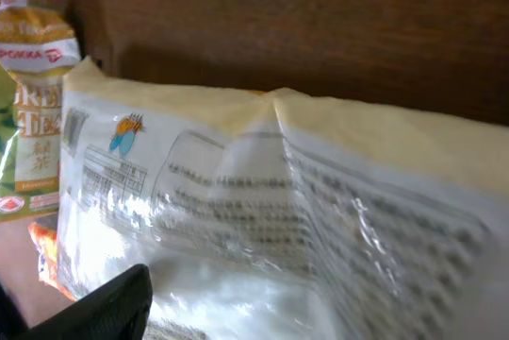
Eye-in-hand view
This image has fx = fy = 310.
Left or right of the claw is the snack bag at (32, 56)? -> Left, no doubt.
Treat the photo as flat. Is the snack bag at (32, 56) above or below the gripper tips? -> In the photo, the snack bag at (32, 56) is above the gripper tips.
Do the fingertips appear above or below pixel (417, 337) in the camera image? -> The fingertips appear above pixel (417, 337) in the camera image.
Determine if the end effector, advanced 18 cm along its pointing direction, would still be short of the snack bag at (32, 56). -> No.
